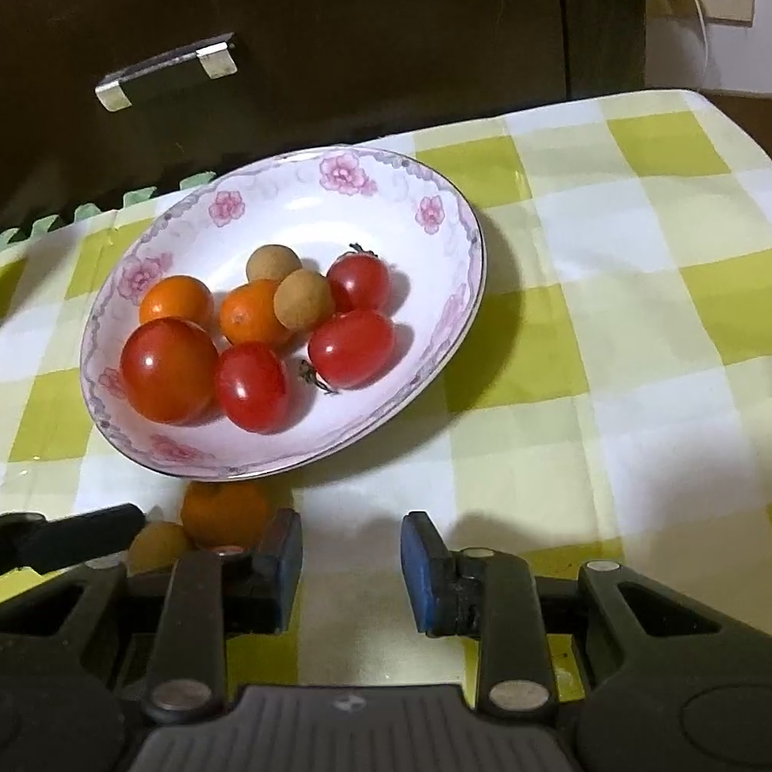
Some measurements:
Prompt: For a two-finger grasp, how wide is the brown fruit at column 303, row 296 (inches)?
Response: ~0.9 in

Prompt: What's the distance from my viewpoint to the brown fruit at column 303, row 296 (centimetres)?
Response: ~20.8 cm

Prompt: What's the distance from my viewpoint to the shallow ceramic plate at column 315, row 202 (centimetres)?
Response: ~27.7 cm

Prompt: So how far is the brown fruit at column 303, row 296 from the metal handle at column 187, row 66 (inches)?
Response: ~6.7 in

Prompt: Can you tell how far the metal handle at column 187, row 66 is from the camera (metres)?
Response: ~0.268 m

